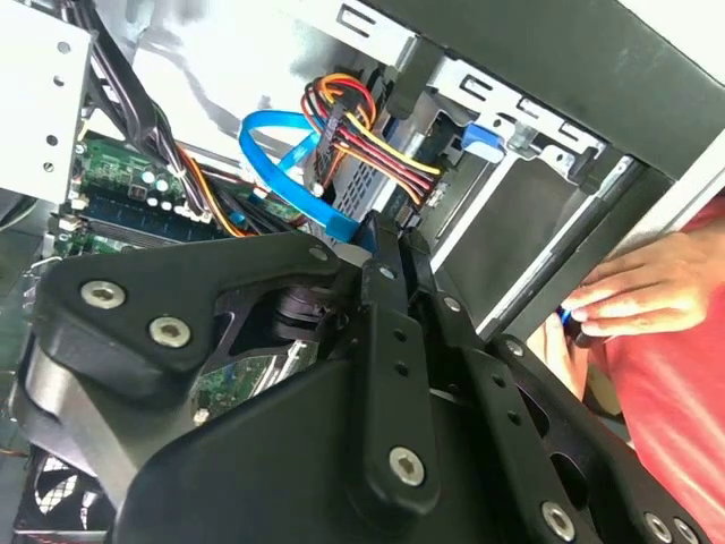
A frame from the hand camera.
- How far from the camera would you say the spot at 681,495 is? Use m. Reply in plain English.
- From where the picture was taken, the spot at 681,495 is about 0.606 m away.
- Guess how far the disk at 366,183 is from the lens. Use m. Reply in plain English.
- The disk at 366,183 lies at roughly 0.222 m from the camera.
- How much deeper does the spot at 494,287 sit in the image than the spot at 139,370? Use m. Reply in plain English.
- From the camera, the spot at 494,287 is more distant than the spot at 139,370 by 0.196 m.
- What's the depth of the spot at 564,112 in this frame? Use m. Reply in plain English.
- Measured from the camera, the spot at 564,112 is 0.161 m away.
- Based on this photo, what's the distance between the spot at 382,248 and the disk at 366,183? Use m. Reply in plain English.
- The distance from the spot at 382,248 to the disk at 366,183 is 0.093 m.
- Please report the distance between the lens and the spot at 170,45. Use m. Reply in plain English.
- The z-distance from the camera to the spot at 170,45 is 0.277 m.
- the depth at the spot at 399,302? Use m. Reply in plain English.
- Looking through the camera, the spot at 399,302 is about 0.118 m away.
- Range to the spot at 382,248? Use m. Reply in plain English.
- In camera coordinates, the spot at 382,248 has a depth of 0.136 m.
